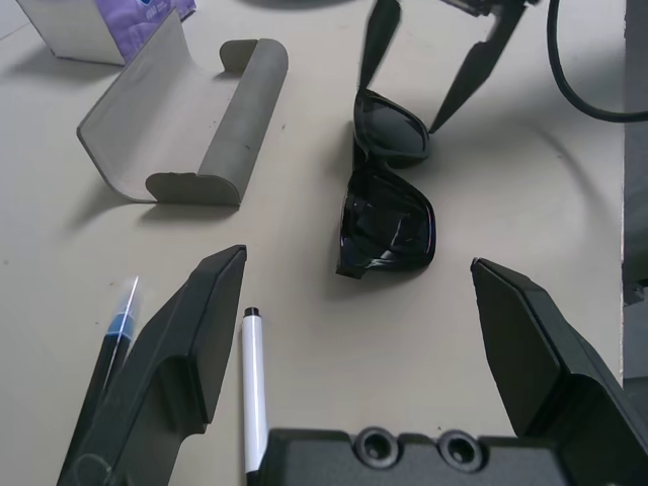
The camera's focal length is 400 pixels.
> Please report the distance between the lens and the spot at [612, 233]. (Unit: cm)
21.3
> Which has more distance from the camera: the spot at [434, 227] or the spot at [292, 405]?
spot at [434, 227]
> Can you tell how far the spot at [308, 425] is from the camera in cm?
17.0
